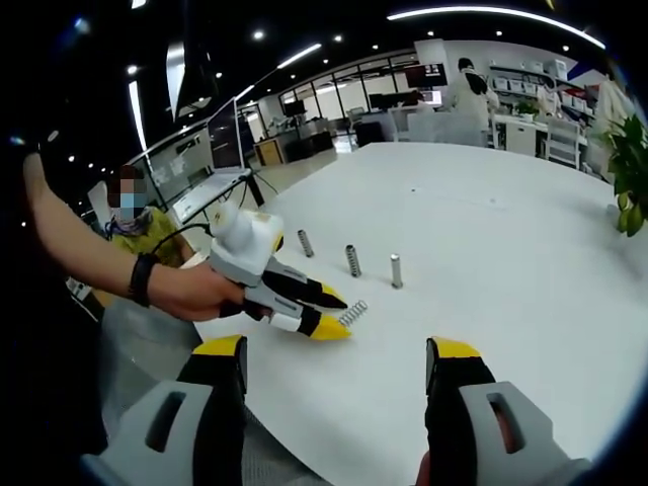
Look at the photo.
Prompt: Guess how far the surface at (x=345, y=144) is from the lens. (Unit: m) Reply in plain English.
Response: Its depth is about 4.91 m.

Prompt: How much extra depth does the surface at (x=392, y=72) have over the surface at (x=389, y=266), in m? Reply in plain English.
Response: The surface at (x=392, y=72) is farther by 3.82 m.

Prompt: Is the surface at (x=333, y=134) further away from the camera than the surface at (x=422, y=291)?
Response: Yes

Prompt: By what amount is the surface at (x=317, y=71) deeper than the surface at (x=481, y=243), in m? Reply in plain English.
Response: About 4.19 m further away.

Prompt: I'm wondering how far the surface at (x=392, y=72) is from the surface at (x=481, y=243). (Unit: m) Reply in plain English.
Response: About 6.21 m, straight-line.

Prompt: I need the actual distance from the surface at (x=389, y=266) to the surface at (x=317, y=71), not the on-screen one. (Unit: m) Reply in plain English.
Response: My estimate is 6.51 m.

